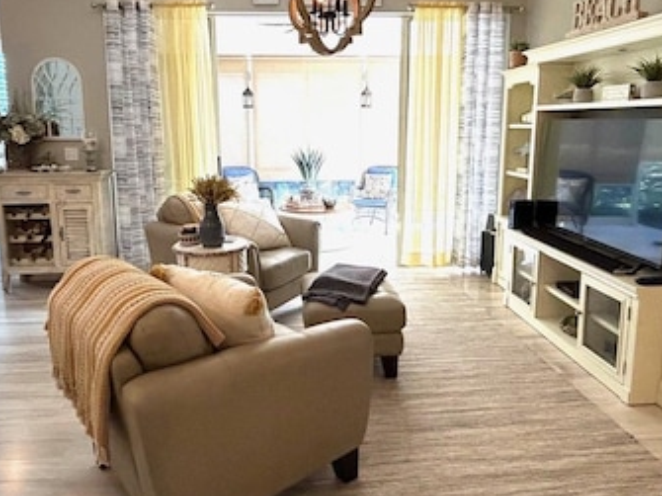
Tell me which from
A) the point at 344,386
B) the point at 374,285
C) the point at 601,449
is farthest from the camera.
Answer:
the point at 374,285

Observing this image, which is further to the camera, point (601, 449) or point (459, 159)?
point (459, 159)

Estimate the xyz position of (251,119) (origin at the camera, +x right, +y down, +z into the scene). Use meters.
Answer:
(-1.24, -2.04, 7.92)

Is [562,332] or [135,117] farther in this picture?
[135,117]

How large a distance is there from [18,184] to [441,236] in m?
3.71

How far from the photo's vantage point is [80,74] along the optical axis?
429cm

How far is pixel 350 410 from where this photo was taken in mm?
1983

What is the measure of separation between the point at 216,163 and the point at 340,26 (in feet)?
8.34

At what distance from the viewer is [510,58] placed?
13.2ft

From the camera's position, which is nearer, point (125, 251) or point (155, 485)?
point (155, 485)

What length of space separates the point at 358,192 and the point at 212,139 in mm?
2742

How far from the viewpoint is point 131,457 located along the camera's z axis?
159cm

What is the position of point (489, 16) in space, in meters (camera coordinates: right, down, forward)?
(1.39, -2.05, 4.42)

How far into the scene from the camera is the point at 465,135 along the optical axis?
4663 millimetres

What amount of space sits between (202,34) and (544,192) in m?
3.04

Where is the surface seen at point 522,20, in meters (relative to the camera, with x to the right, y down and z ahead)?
(1.71, -2.04, 4.50)

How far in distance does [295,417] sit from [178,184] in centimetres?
323

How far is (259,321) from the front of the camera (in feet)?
5.67

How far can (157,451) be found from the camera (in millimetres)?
1488

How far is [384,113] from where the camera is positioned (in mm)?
8045

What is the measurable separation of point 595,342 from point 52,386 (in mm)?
3038

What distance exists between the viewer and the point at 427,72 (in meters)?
4.53

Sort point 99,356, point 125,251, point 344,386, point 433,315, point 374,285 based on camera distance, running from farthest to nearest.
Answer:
point 125,251, point 433,315, point 374,285, point 344,386, point 99,356
